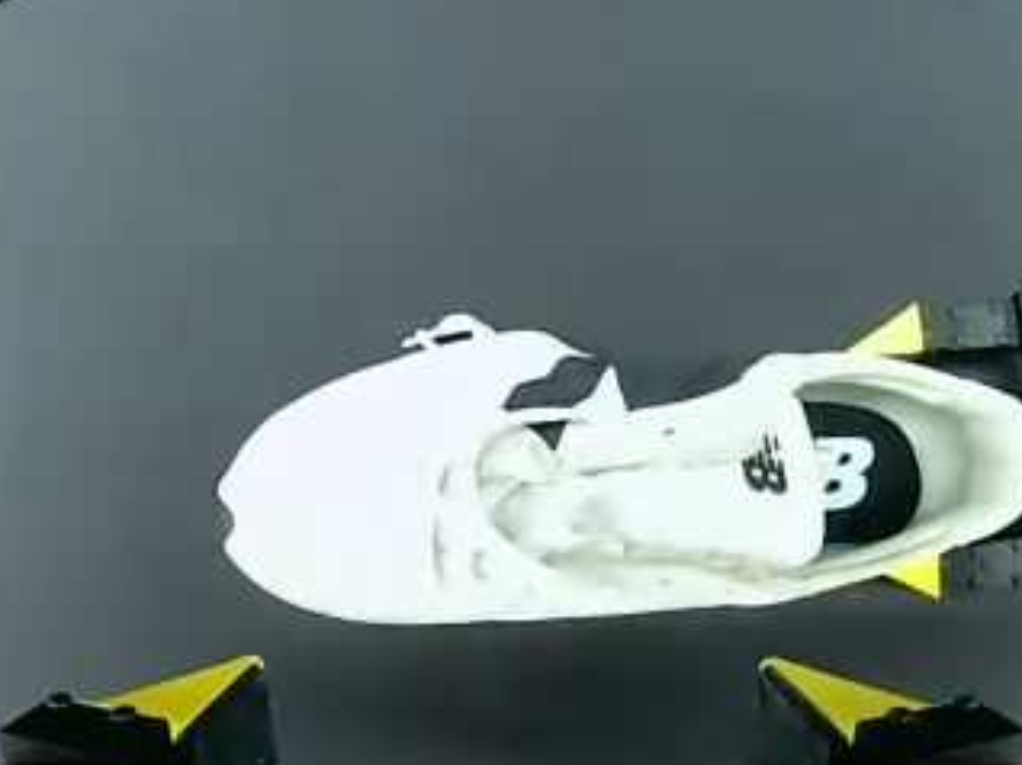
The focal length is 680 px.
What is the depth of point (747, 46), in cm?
28.7
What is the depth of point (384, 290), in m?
0.286
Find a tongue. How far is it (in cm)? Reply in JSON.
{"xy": [731, 496], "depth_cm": 18.6}
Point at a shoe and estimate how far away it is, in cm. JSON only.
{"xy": [467, 480], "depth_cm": 20.1}
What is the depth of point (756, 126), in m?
0.286
